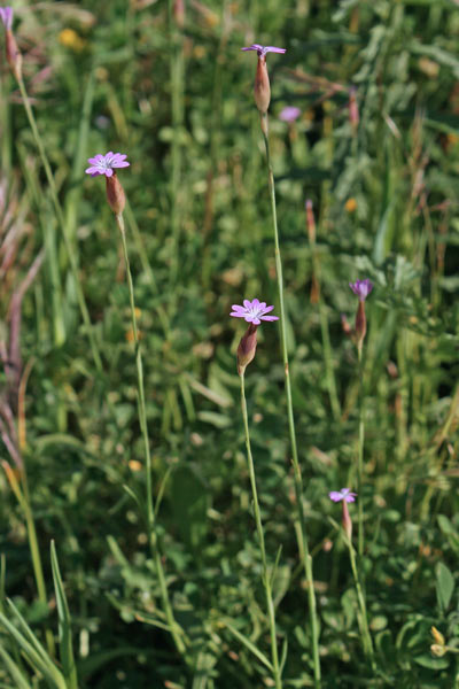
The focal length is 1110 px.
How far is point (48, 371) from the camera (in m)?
0.373
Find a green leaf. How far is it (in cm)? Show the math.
Location: (444, 586)
Edge pixels: (442, 563), (444, 611)
Size in pixels = sqrt((444 - 442)^2 + (611 - 563)^2) = 48 px
Actual size ≈ 1.2 cm
Depth = focal length * actual size / size in pixels = 1110 * 1.2 / 48 = 27.8 cm
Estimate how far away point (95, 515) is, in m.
0.349
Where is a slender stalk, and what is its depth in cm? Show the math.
Location: (146, 444)
Edge pixels: (118, 214), (180, 651)
Size in pixels = sqrt((180 - 118)^2 + (651 - 214)^2) = 441 px
Actual size ≈ 11.3 cm
Depth = focal length * actual size / size in pixels = 1110 * 11.3 / 441 = 28.4 cm
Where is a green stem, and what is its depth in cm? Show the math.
Location: (293, 434)
Edge pixels: (265, 113), (316, 687)
Size in pixels = sqrt((316 - 265)^2 + (687 - 113)^2) = 576 px
Actual size ≈ 13.3 cm
Depth = focal length * actual size / size in pixels = 1110 * 13.3 / 576 = 25.6 cm
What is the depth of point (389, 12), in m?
0.361
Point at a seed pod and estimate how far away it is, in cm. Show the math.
Location: (247, 348)
Edge pixels: (240, 374), (253, 324)
Size in pixels = sqrt((253 - 240)^2 + (374 - 324)^2) = 52 px
Actual size ≈ 1.1 cm
Depth = focal length * actual size / size in pixels = 1110 * 1.1 / 52 = 23.5 cm
